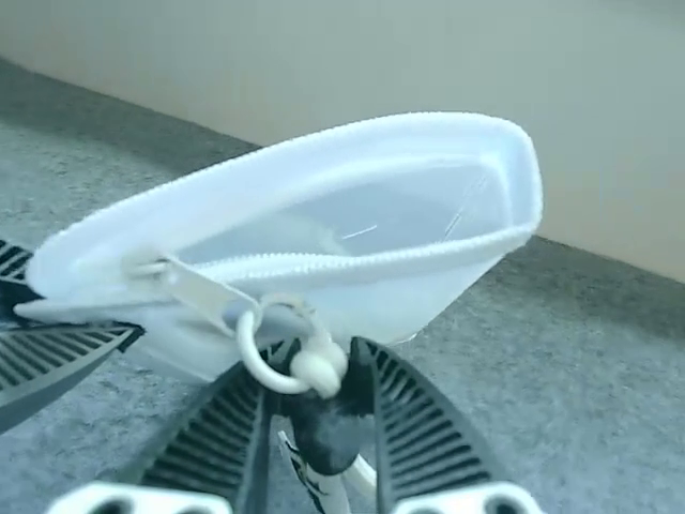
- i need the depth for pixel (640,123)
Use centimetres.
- It's about 41.4 centimetres away.
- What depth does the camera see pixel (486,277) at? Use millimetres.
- 397 millimetres, roughly.
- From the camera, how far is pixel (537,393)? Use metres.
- Depth: 0.314 metres.
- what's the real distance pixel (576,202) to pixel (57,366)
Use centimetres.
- My estimate is 46.3 centimetres.
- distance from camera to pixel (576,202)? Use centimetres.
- Its depth is about 47.2 centimetres.
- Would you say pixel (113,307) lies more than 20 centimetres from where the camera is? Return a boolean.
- false
